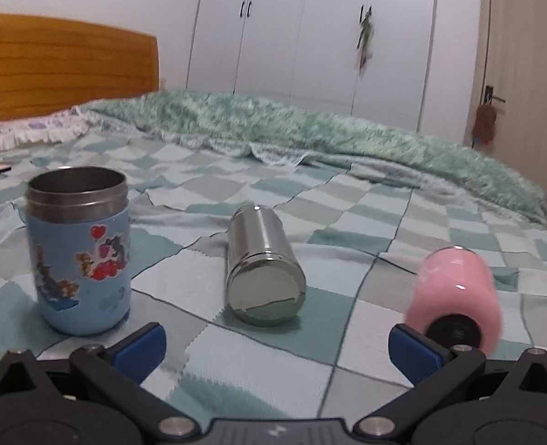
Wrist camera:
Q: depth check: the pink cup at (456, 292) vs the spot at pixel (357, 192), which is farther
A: The spot at pixel (357, 192).
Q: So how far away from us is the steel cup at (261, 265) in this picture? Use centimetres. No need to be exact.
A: Roughly 26 centimetres.
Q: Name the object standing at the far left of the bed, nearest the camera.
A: It is a light blue cup with a metal rim and cartoon pictures on it.
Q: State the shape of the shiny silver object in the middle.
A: Roughly cylindrical.
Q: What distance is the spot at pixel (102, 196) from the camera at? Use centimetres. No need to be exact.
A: Roughly 20 centimetres.
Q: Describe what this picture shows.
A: A robot gripper faces three cup-like containers, one blue with cartoon stickers, one shiny metal and one pink, on a bed with a green and white checked cover, with a wooden headboard and white cupboards behind.
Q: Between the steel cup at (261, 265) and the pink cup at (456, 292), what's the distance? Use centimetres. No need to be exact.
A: Roughly 15 centimetres.
